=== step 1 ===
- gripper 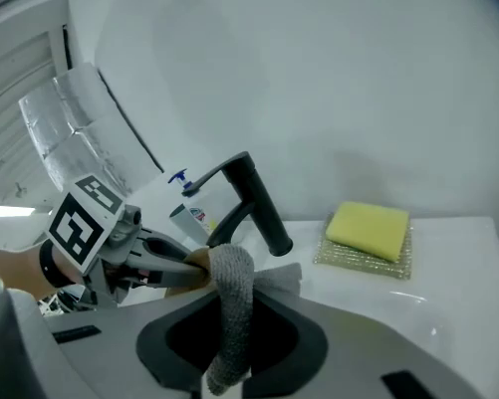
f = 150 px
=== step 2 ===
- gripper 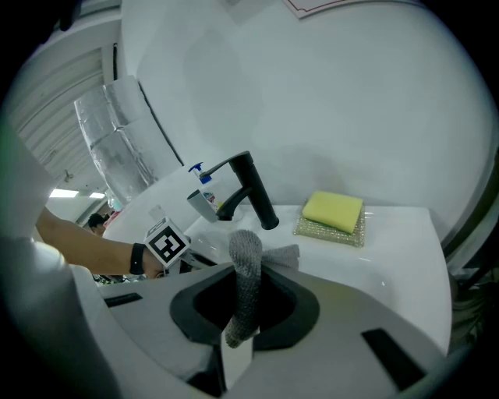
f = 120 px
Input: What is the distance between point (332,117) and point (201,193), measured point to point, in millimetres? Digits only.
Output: 356
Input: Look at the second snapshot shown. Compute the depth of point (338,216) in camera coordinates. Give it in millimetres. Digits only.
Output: 166
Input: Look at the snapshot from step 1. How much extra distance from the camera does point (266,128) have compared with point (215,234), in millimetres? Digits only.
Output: 69
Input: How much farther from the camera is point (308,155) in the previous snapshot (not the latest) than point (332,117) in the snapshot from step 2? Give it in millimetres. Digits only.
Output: 74
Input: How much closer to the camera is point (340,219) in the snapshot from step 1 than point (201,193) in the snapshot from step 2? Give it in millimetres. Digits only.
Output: 140
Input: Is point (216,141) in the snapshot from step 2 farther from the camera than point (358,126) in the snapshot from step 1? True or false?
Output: True.
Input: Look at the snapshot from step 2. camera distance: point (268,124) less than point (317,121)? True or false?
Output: False.
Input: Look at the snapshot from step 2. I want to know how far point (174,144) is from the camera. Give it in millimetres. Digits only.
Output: 494
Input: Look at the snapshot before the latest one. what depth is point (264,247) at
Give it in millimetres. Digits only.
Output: 284
